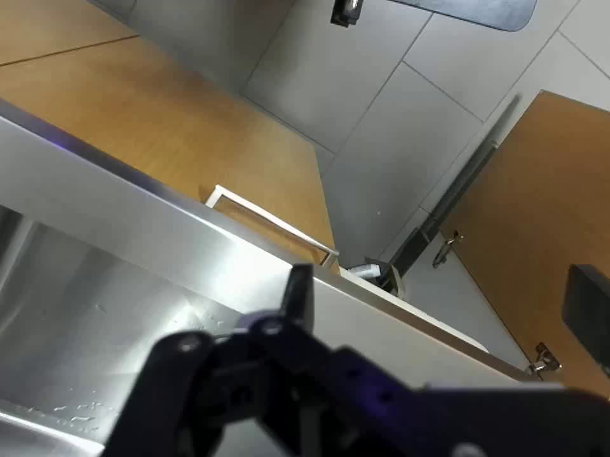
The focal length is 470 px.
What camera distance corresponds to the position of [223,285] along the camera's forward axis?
476 mm

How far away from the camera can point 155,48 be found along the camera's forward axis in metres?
1.091

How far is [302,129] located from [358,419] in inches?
49.16

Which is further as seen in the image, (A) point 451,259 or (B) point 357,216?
(B) point 357,216

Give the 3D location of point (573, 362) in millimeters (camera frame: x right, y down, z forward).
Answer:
(464, 233, 767)

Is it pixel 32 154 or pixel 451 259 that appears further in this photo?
pixel 451 259

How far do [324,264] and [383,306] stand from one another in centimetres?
10.2

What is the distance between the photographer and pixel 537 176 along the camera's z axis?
1.056 m

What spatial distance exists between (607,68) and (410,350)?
118.6cm

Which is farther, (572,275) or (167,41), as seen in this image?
(167,41)

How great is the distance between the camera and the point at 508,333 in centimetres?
93.3

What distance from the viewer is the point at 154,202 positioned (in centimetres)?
43.5

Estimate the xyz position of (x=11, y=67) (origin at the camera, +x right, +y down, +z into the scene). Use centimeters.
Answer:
(-33.8, -18.7, 57.6)

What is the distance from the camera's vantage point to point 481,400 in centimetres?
9.0

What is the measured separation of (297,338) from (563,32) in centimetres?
140.8

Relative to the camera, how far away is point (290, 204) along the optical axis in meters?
0.735

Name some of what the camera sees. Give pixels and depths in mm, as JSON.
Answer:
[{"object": "open wooden door", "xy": [606, 209], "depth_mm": 838}]

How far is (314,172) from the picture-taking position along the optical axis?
3.269 ft
